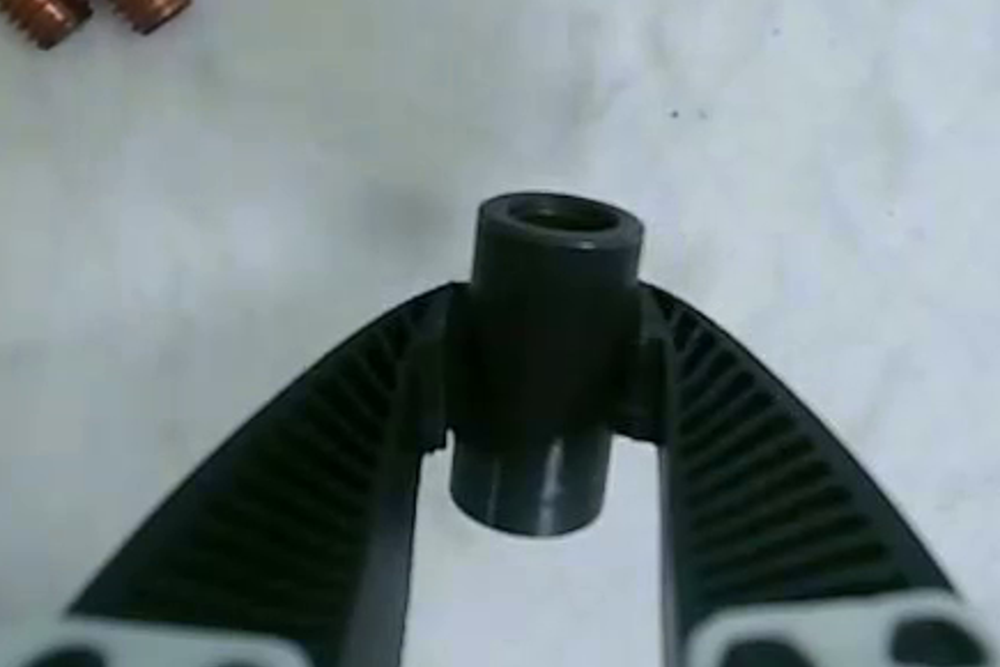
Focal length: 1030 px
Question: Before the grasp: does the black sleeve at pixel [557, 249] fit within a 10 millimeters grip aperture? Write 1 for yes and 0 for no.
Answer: 0

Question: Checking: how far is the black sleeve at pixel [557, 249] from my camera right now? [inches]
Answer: 4.6 inches

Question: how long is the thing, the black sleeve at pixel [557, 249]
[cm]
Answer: 4.2 centimeters

